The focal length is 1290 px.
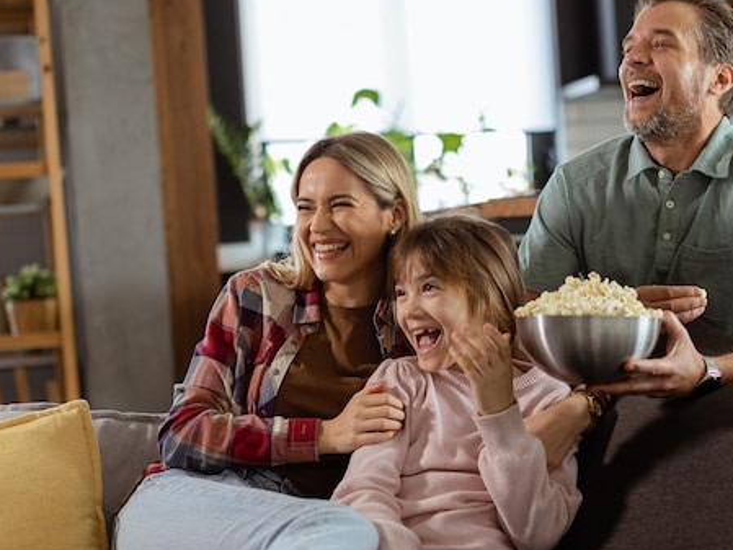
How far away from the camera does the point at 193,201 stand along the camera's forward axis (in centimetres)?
512

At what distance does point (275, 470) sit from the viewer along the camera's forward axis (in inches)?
82.8

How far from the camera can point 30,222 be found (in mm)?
5983

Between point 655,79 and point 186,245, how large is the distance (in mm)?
2873

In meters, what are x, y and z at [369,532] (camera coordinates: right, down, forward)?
(0.00, 0.35, 1.74)

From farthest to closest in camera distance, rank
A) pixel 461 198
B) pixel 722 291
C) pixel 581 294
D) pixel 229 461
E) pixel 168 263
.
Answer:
pixel 461 198, pixel 168 263, pixel 722 291, pixel 229 461, pixel 581 294

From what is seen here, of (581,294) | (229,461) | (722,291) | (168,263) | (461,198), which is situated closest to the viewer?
(581,294)

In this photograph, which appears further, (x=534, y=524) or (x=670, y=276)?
(x=670, y=276)

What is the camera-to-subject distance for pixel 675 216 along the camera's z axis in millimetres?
2497

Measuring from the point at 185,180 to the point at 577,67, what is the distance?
2.83m

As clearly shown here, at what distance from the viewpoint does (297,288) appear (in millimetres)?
2237

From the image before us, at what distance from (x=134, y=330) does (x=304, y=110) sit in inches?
86.5

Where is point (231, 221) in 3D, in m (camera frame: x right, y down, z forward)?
(-0.69, -0.27, 6.63)

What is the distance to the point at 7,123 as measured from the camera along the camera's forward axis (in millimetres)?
5195

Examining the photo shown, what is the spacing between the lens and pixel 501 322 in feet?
6.68

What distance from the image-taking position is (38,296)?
16.0 feet

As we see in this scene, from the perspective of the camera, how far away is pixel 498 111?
7087 mm

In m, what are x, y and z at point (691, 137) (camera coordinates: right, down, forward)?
(0.64, -0.27, 2.54)

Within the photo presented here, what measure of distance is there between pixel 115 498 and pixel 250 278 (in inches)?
18.0

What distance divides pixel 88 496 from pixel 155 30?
130 inches

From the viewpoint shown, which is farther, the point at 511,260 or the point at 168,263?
the point at 168,263

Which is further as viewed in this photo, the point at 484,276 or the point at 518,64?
the point at 518,64

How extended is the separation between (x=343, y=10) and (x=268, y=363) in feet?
16.5
